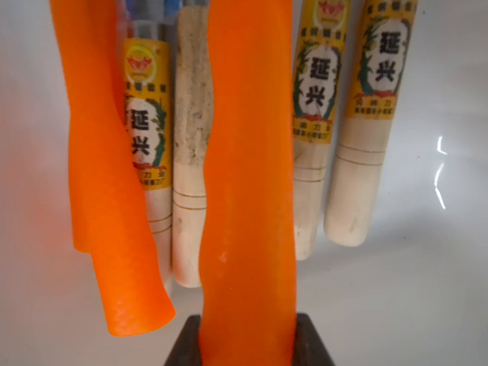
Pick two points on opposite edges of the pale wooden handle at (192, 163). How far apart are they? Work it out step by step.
Physical size: about 12.6 cm
Endpoints: (189, 287), (196, 6)
Apparent size = sqrt((196 - 189)^2 + (287 - 6)^2) = 281 px
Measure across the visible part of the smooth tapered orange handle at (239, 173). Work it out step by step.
Physical size: about 2.5 cm
Endpoints: (204, 173), (292, 173)
Apparent size = 292 - 204 = 88 px
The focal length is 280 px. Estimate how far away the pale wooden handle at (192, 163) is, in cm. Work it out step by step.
Depth = focal length * physical size / apparent size = 280 * 12.6 / 281 = 12.6 cm
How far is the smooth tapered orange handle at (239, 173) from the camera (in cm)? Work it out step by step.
Depth = focal length * physical size / apparent size = 280 * 2.5 / 88 = 8.0 cm
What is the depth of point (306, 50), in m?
0.125
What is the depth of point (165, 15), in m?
0.124
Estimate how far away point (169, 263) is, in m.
0.154
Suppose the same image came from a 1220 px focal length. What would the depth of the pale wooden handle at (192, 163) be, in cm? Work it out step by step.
Depth = focal length * physical size / apparent size = 1220 * 12.6 / 281 = 54.7 cm
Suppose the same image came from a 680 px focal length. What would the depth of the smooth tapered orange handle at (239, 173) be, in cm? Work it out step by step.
Depth = focal length * physical size / apparent size = 680 * 2.5 / 88 = 19.3 cm
